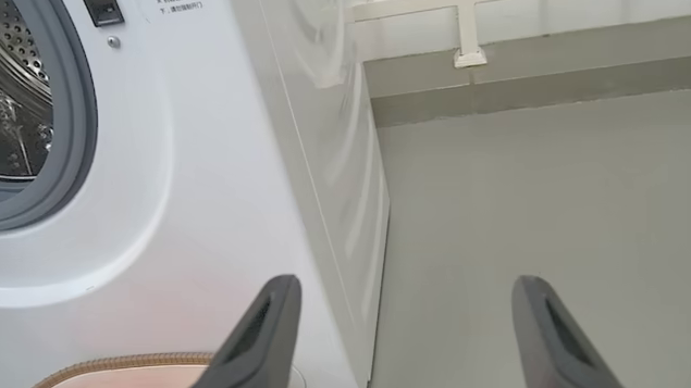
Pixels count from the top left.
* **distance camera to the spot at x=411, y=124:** 127 centimetres
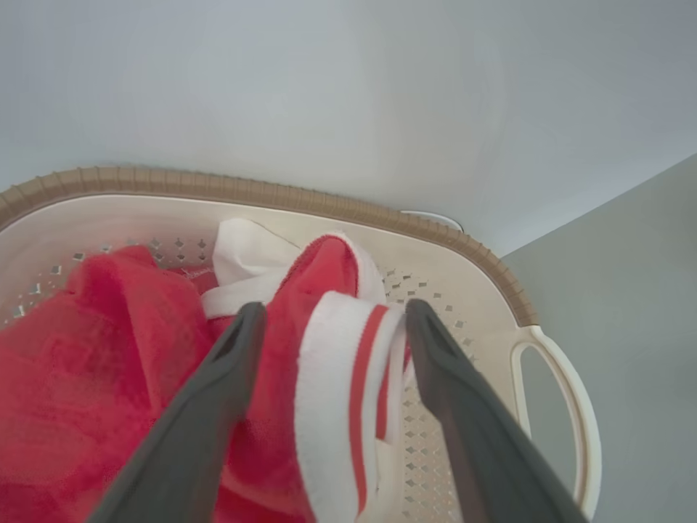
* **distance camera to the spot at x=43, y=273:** 17 centimetres
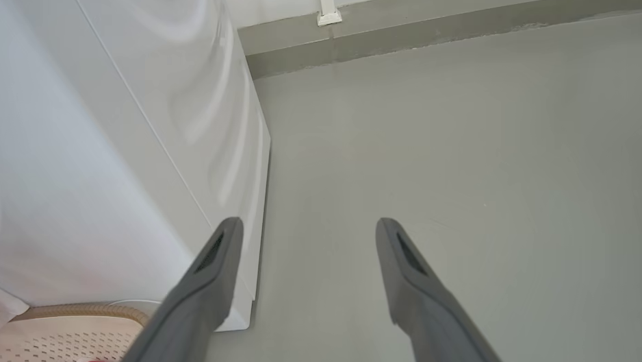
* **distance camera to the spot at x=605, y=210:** 51 centimetres
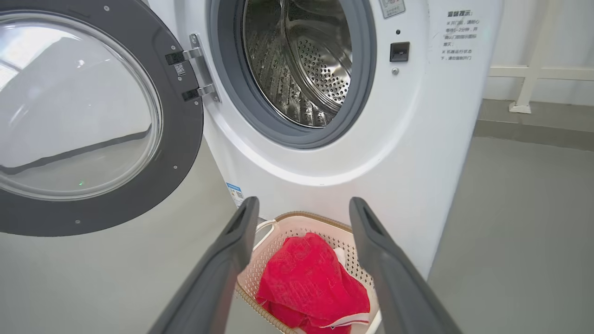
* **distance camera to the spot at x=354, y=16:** 28 centimetres
